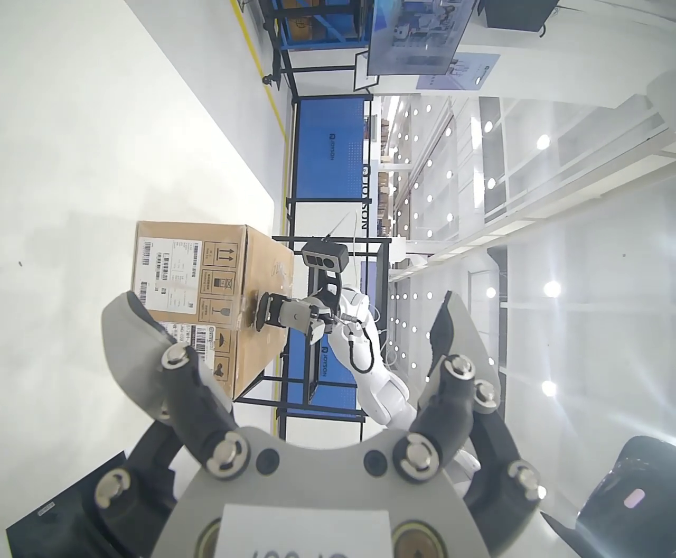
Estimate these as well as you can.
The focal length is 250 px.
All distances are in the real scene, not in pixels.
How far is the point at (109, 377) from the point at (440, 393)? Roughly 0.40 metres.
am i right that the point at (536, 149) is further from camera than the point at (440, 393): Yep.
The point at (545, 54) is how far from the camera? Roughly 2.60 metres.
